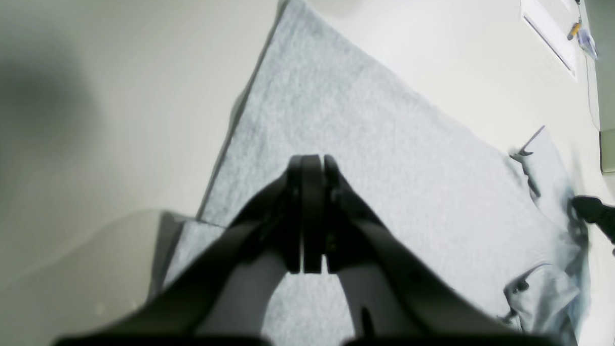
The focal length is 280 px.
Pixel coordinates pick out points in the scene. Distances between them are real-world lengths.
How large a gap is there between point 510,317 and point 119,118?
49.6 centimetres

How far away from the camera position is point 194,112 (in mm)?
225

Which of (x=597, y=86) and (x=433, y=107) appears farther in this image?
(x=597, y=86)

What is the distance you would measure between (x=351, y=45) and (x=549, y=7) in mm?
539

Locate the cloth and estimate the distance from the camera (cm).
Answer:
(384, 157), 29.8 cm

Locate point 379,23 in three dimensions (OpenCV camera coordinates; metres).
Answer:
(0.085, -0.177, 0.326)

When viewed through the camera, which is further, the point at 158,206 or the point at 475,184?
the point at 475,184

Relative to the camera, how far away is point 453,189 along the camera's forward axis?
1.102 ft

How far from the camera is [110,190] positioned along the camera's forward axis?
19.2 cm

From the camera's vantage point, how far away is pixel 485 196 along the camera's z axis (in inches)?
14.27

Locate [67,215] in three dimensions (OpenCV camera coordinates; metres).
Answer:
(-0.158, 0.028, 0.181)

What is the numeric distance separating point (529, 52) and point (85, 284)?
0.67 metres

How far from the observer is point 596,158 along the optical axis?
0.57 m

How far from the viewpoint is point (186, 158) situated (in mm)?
216

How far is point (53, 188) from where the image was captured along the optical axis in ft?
0.59

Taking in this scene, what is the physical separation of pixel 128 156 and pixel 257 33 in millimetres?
157

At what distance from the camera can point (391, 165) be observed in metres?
0.30

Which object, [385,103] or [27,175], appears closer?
[27,175]
